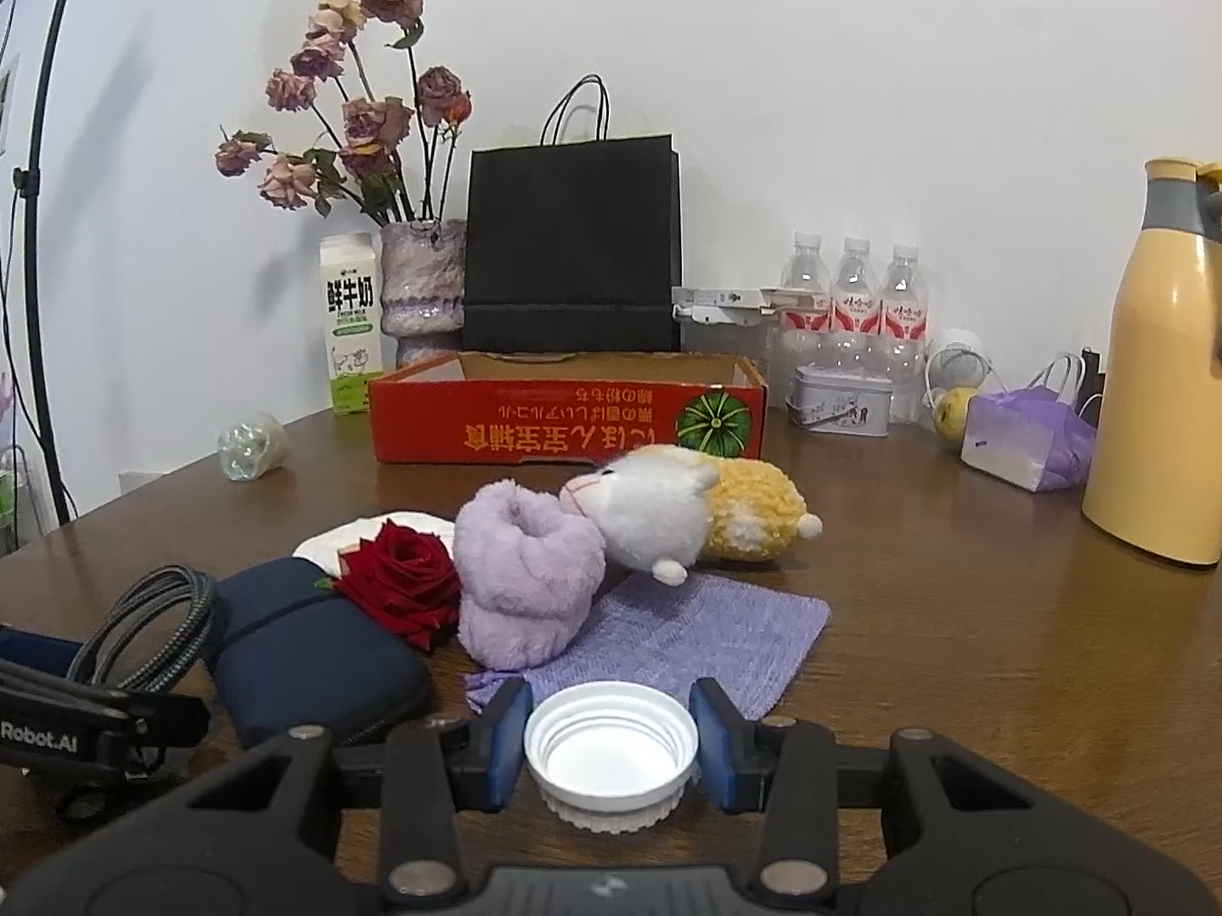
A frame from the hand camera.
Query: For a two-finger grasp, how wide is the lilac knit bag seen at (532,561)? [meters] Tell me briefly.
Result: 0.053 m, roughly.
Query: what is distance of the lilac knit bag seen at (532,561) to the camera
[meters] Tell me briefly.
Result: The lilac knit bag seen at (532,561) sits about 0.221 m away.
Query: Q: distance between the lilac knit bag seen at (532,561) and the red cardboard box seen at (456,407)? [meters] Tell me briefly.
Result: That's roughly 0.310 m.
